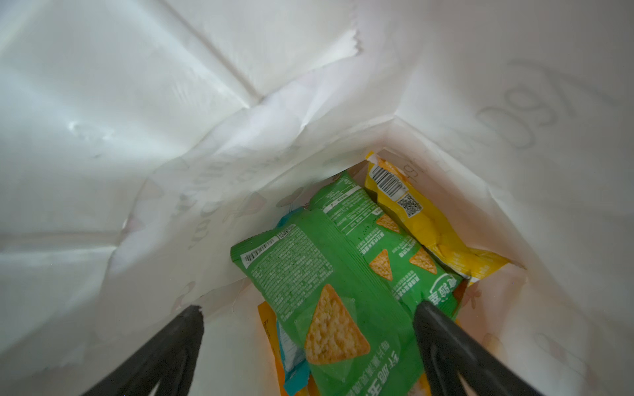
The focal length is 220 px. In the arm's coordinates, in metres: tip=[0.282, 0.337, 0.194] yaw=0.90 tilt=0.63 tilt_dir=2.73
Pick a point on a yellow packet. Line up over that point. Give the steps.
Yellow packet: pixel (432, 229)
Spot straight below the gripper: (322, 277)
Error right in the image: about 0.080 m
Error up in the image: about 0.030 m
Image right, in the arm's axes = (cos(yaw), sin(yaw)) = (cos(0.90), sin(0.90)) = (0.622, 0.783)
Image up, in the arm's axes = (-sin(yaw), cos(yaw)) = (-0.783, 0.622)
Move = error right * image right + error up * image up = 0.080 * (0.622, 0.783) + 0.030 * (-0.783, 0.622) = (0.026, 0.081) m
Goal = tip + move = (0.282, 0.337) + (0.026, 0.081) = (0.308, 0.418) m
Distance to move = sqrt(0.026^2 + 0.081^2) = 0.085 m
Lined up before the move (within 0.02 m)? 0.085 >= 0.02, so no
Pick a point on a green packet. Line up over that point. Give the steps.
Green packet: pixel (309, 274)
Spot straight below the gripper: (322, 277)
Error right in the image: about -0.010 m
Error up in the image: about 0.003 m
Image right, in the arm's axes = (cos(yaw), sin(yaw)) = (cos(0.90), sin(0.90)) = (0.622, 0.783)
Image up, in the arm's axes = (-sin(yaw), cos(yaw)) = (-0.783, 0.622)
Move = error right * image right + error up * image up = -0.010 * (0.622, 0.783) + 0.003 * (-0.783, 0.622) = (-0.009, -0.006) m
Goal = tip + move = (0.282, 0.337) + (-0.009, -0.006) = (0.273, 0.331) m
Distance to move = sqrt((-0.009)^2 + (-0.006)^2) = 0.011 m
Lined up before the move (within 0.02 m)? 0.011 < 0.02, so yes
